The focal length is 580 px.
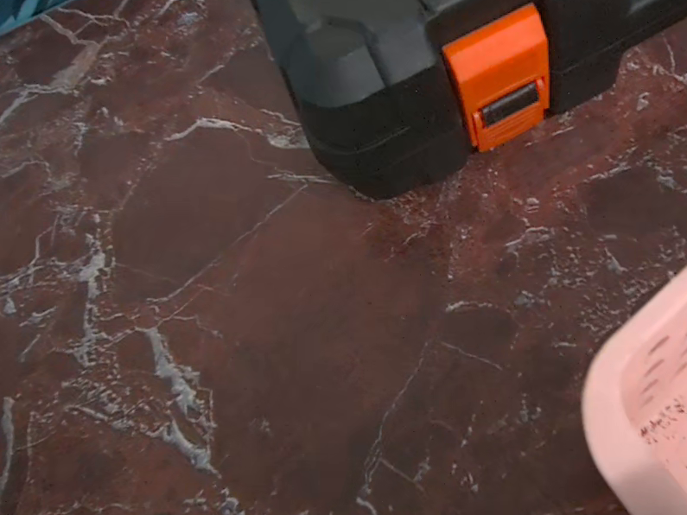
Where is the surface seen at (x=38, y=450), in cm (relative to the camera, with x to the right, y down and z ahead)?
(-11.7, 7.0, 26.5)

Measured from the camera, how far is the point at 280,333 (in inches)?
9.80

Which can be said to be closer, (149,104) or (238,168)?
(238,168)

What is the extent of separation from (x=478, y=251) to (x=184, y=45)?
0.214 m

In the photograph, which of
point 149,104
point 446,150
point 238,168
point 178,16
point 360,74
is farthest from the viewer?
point 178,16

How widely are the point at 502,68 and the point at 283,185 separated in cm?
12.1

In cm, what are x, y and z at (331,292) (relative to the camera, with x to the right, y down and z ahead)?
(-0.3, 1.3, 24.8)

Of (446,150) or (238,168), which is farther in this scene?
(238,168)

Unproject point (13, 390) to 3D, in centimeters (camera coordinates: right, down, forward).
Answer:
(-13.5, 5.1, 28.3)

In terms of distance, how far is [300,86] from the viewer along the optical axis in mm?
204

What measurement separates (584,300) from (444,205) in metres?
0.070

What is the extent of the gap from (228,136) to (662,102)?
208 mm

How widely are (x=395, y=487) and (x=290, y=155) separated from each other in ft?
0.492

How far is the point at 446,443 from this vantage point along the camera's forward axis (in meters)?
0.207

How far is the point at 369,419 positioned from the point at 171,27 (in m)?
0.252

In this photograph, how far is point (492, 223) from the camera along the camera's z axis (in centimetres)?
23.5

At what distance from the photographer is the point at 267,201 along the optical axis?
280 millimetres

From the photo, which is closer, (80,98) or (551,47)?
(551,47)

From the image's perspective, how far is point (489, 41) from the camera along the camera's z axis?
19.3 centimetres

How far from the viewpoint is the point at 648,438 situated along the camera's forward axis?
181mm

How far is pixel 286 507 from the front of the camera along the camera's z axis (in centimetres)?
21.9

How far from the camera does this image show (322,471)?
22.0 cm

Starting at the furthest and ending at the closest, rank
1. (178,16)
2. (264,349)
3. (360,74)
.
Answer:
1. (178,16)
2. (264,349)
3. (360,74)
